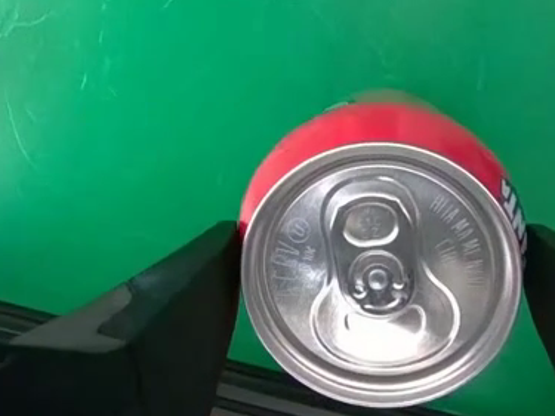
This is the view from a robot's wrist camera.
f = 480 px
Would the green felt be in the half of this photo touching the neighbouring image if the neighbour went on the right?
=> no
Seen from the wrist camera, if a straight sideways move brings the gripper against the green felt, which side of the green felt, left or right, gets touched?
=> right
